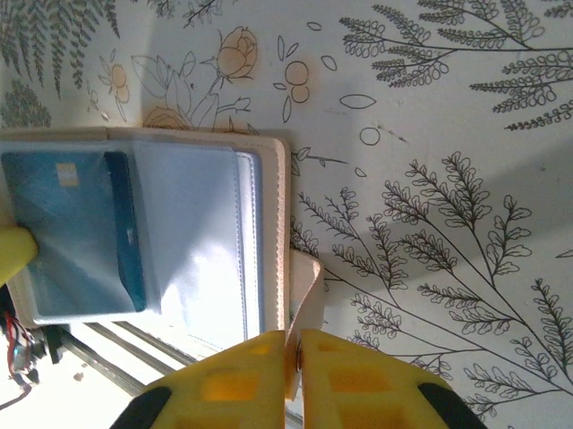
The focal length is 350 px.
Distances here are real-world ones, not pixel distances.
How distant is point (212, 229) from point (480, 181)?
97 mm

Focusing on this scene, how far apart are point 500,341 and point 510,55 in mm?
79

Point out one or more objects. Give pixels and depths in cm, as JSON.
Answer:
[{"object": "cloudy sleeve", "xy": [192, 242], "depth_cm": 15.1}, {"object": "blue plastic credit card", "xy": [67, 224], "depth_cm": 16.5}]

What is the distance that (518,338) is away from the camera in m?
0.099

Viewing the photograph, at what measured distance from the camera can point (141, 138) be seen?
157mm

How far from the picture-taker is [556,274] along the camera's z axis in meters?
0.090

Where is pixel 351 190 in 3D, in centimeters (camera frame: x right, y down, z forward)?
(2.0, -0.8, 11.5)

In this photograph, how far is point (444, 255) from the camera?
104mm

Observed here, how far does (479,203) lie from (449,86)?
0.033 m

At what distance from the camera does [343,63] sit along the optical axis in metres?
0.105

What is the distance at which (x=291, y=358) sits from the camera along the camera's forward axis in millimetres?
85

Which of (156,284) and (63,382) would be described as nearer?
(156,284)

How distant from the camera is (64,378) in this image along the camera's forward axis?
0.307 m

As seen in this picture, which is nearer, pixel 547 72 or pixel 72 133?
pixel 547 72

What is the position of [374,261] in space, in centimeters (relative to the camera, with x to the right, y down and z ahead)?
(2.9, 1.6, 11.7)

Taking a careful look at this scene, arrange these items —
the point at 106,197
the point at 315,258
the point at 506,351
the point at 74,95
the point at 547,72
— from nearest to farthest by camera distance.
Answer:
the point at 547,72 < the point at 506,351 < the point at 315,258 < the point at 106,197 < the point at 74,95

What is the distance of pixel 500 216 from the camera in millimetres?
94

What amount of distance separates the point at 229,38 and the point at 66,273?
137 mm
